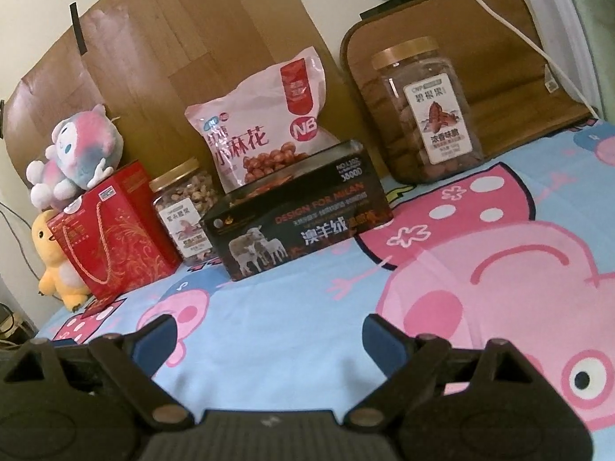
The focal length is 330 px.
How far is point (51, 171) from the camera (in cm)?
51.4
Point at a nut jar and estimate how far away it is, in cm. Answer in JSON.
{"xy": [421, 81], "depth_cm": 31.3}
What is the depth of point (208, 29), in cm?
46.5
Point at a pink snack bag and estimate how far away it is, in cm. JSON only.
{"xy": [263, 128], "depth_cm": 46.6}
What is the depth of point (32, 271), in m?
0.75
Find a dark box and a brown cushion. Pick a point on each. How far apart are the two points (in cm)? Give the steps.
Dark box: pixel (327, 198), depth ≈ 33.5 cm
Brown cushion: pixel (500, 73), depth ≈ 38.7 cm
Offset across the image ≈ 38.7 cm
Depth offset = 38.7 - 33.5 = 5.2 cm
Straight-line distance = sqrt(offset across the image^2 + depth offset^2) = sqrt(38.7^2 + 5.2^2) = 39.0 cm
